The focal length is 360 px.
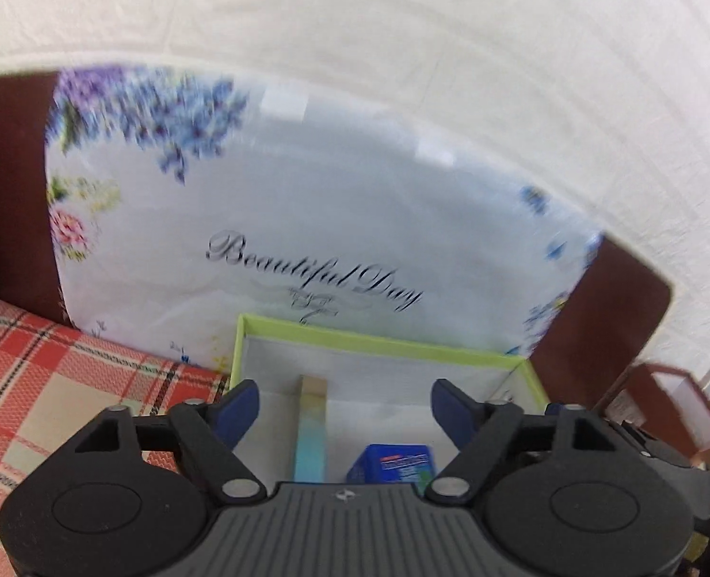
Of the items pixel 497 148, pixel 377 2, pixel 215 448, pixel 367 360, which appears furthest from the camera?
pixel 367 360

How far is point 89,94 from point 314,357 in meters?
0.285

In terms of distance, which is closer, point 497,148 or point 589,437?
point 589,437

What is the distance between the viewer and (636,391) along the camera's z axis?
401mm

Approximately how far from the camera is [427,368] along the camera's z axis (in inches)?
12.58

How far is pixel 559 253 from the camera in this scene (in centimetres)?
28.0

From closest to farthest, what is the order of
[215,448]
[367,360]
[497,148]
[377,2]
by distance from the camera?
[215,448] < [377,2] < [497,148] < [367,360]

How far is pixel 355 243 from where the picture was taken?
26.2 cm

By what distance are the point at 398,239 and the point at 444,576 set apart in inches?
9.45

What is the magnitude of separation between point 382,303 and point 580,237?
192 mm

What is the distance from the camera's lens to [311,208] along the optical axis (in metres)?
0.245

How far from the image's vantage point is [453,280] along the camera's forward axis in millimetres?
286

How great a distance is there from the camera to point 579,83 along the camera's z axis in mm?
217

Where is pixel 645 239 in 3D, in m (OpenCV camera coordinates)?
(0.337, -0.060, 0.304)

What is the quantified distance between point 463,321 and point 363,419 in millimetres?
133

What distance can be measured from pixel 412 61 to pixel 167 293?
269 millimetres

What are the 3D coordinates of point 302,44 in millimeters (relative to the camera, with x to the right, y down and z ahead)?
(-35, -170, 202)

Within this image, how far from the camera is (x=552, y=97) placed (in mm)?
226

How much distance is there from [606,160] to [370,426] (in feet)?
1.124

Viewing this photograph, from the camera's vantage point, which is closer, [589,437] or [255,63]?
[589,437]

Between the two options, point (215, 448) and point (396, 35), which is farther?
point (396, 35)

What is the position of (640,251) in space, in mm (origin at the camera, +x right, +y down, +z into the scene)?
(335, -46, 313)

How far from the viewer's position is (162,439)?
0.271 ft
